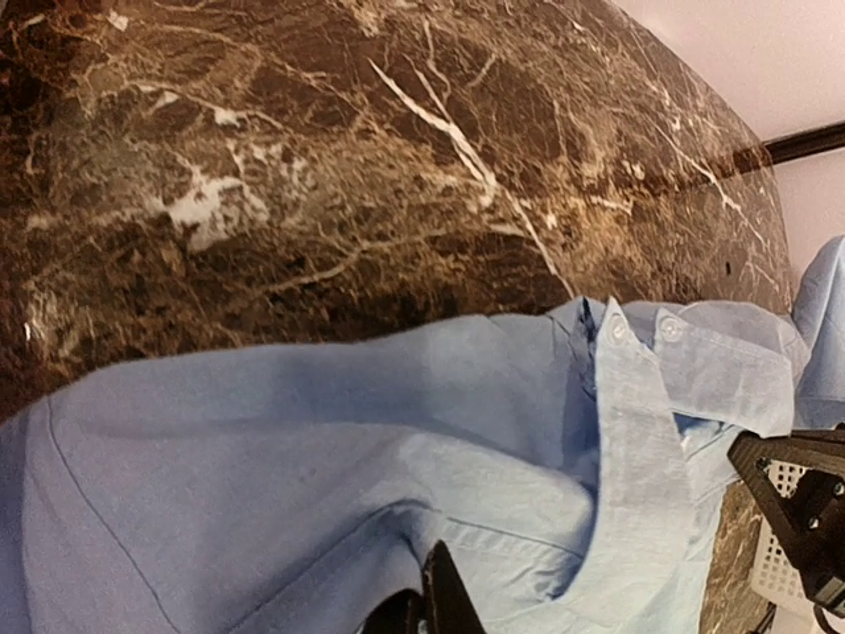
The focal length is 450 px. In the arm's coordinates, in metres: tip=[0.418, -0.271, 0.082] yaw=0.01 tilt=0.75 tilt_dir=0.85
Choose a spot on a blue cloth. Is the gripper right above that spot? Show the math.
Blue cloth: pixel (273, 488)
Going straight down, the gripper lands at: (337, 504)
Error right in the picture ≈ -0.020 m
Error up in the picture ≈ 0.007 m
Picture right, in the arm's axes = (cos(yaw), sin(yaw)) = (cos(0.01), sin(0.01)) = (1.000, 0.010)
Picture up, in the arm's axes = (-sin(yaw), cos(yaw)) = (-0.010, 1.000)
Move = error right × picture right + error up × picture up = -0.020 × (1.000, 0.010) + 0.007 × (-0.010, 1.000) = (-0.020, 0.007) m
New position = tip + move = (0.418, -0.271) + (-0.020, 0.007) = (0.398, -0.264) m
Distance to move = √((-0.020)² + 0.007²) = 0.021 m
Lined up (within 0.02 m)? 0.021 ≥ 0.02, so no
